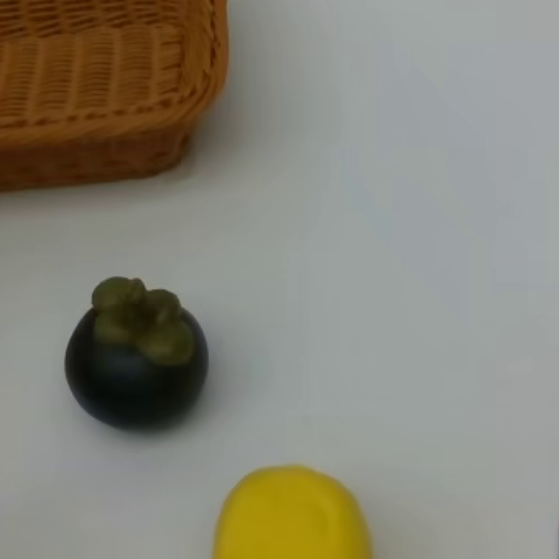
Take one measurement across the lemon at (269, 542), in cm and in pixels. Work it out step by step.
Physical span ≈ 5.3 cm
Edges: (214, 542), (370, 542)
Span in the image = 370 − 214 = 156 px
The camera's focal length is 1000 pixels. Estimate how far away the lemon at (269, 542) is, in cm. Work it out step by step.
Depth = focal length × physical span / span in the image = 1000 × 5.3 / 156 = 34.0 cm
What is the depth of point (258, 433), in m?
0.43
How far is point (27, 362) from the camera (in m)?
0.48
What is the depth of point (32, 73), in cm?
65.7
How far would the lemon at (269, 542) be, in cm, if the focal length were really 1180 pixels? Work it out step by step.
Depth = focal length × physical span / span in the image = 1180 × 5.3 / 156 = 40.1 cm
